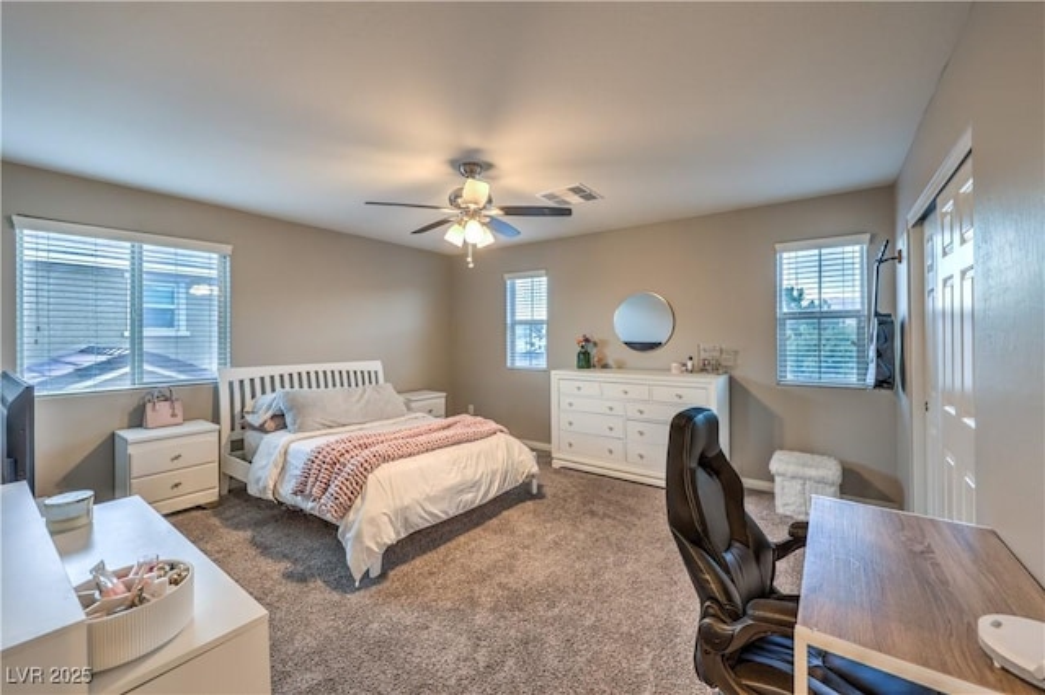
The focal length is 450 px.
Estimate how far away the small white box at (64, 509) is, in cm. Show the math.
Endpoints: (41, 510), (93, 510)
Physical span ~ 20.7 cm
Span in the image = 93 - 41 = 52 px
Depth = focal length * physical span / span in the image = 450 * 20.7 / 52 = 179.1 cm
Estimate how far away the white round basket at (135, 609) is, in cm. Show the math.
Endpoints: (75, 593), (194, 593)
Physical span ~ 28.5 cm
Span in the image = 194 - 75 = 119 px
Depth = focal length * physical span / span in the image = 450 * 28.5 / 119 = 107.8 cm
